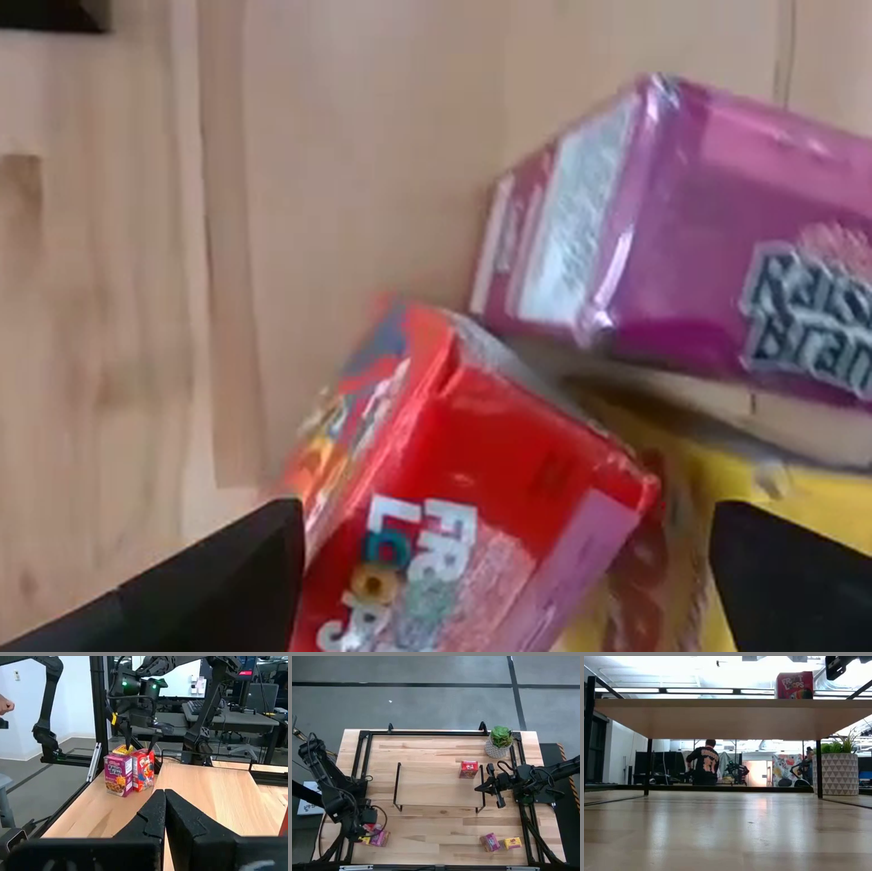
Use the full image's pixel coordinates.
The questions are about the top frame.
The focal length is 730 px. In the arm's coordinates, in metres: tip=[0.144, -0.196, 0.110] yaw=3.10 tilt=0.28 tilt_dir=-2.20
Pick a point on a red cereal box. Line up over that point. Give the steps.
Red cereal box: pixel (458, 549)
Spot straight below the gripper: (508, 524)
Gap right in the image ≈ -0.008 m
Gap up in the image ≈ -0.004 m
Image right, in the arm's axes = (cos(yaw), sin(yaw)) = (cos(3.10), sin(3.10)) = (-0.999, 0.042)
Image up, in the arm's axes = (-sin(yaw), cos(yaw)) = (-0.042, -0.999)
Move = gap right × image right + gap up × image up = -0.008 × (-0.999, 0.042) + (-0.004) × (-0.042, -0.999) = (0.008, 0.004) m
Goal = tip + move = (0.144, -0.196) + (0.008, 0.004) = (0.152, -0.192) m
Length of the move = √(0.008² + 0.004²) = 0.009 m
Lined up before the move (within 0.02 m)? 0.009 < 0.02, so yes
